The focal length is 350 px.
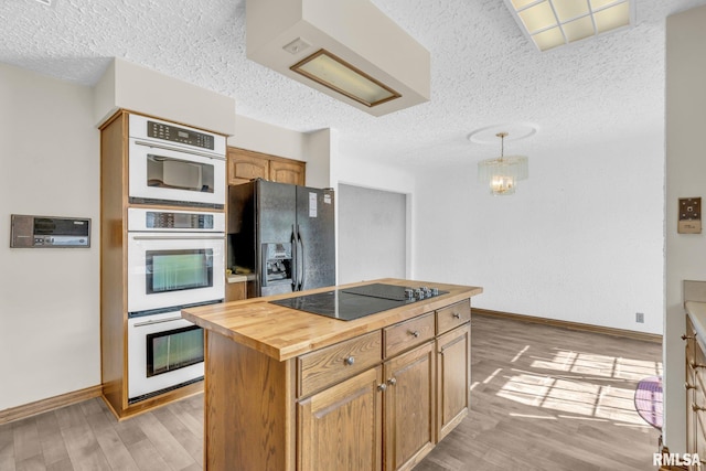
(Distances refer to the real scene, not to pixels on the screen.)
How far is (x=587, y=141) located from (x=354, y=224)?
3.30 metres

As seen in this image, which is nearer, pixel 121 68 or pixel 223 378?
pixel 223 378

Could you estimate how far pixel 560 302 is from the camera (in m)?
4.78

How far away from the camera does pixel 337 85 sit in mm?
1945

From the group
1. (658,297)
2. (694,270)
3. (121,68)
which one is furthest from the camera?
(658,297)

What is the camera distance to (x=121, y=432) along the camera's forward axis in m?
2.21

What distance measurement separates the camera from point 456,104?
313cm

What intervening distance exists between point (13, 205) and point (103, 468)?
1.84 metres

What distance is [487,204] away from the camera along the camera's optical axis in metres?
5.49

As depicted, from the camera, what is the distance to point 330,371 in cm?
130

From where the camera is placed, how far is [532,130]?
3.81 m

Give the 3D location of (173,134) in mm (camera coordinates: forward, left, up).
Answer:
(2615, 1357, 768)

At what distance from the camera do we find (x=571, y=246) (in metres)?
4.70

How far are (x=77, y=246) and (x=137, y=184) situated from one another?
29.7 inches

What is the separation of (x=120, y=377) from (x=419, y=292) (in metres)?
2.17

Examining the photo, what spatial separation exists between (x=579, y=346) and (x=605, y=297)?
3.24 feet

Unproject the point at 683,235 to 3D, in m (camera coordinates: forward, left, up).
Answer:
(1.79, -1.71, 0.00)

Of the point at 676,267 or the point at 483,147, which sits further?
the point at 483,147

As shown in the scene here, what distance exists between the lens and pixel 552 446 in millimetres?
2064

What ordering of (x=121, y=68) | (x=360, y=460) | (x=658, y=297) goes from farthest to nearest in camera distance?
(x=658, y=297) > (x=121, y=68) > (x=360, y=460)

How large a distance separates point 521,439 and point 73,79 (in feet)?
13.1

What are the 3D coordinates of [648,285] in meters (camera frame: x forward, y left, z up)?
(4.17, -3.56, -0.60)

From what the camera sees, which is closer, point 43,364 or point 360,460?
point 360,460
